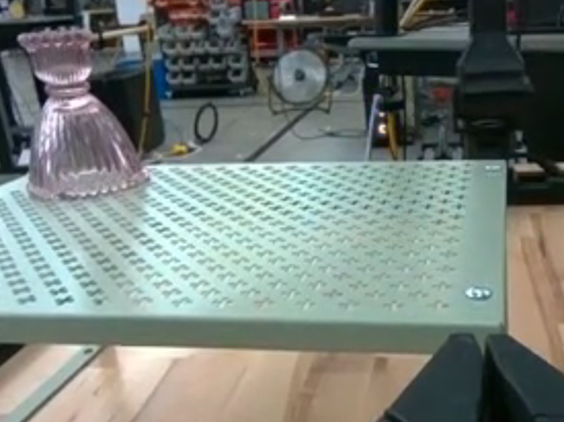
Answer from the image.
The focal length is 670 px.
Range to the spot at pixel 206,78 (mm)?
It's roughly 4560 millimetres from the lens.
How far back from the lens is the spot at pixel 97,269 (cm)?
Roughly 26.6 centimetres from the viewpoint.
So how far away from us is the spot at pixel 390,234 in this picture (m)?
The depth is 0.264 metres.
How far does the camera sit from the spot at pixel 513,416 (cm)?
Maybe 7.8 centimetres.
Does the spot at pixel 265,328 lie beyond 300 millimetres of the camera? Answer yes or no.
No
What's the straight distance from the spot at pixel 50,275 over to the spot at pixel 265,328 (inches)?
Approximately 3.7 inches.
